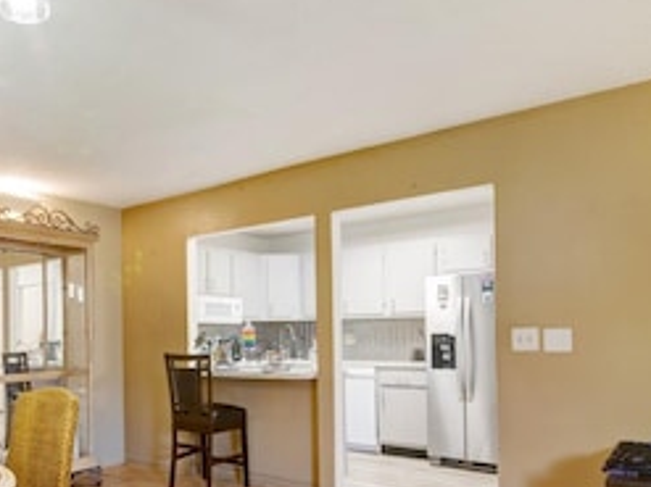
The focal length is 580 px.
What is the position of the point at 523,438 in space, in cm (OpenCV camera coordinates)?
(106, 117, 371)

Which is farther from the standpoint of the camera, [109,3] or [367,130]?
[367,130]

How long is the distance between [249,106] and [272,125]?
0.34 meters

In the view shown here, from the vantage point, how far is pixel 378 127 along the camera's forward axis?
402 centimetres

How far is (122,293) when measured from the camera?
5329mm

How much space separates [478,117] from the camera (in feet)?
13.2

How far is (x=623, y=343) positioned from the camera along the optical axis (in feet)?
11.8

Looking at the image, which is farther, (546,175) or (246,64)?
(546,175)

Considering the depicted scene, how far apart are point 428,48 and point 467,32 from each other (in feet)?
0.57

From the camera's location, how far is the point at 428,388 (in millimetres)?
5850

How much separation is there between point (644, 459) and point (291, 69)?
2462 mm

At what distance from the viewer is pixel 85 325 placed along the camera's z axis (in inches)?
182

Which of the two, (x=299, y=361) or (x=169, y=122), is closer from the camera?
(x=169, y=122)

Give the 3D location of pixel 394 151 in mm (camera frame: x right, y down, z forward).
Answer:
(350, -574, 4336)

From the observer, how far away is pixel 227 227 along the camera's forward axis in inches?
193

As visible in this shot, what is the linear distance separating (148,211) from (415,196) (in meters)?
2.46

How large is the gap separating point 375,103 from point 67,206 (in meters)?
2.87

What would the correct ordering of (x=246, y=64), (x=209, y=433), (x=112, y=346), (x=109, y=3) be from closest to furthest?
(x=109, y=3) < (x=246, y=64) < (x=209, y=433) < (x=112, y=346)

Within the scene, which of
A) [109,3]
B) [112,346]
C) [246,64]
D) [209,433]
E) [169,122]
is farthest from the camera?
[112,346]

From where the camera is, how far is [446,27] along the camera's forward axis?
9.35 feet

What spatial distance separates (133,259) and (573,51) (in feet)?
12.1

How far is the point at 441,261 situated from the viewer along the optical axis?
6175 millimetres

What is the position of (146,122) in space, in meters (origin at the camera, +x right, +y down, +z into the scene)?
(-1.11, -0.71, 3.46)
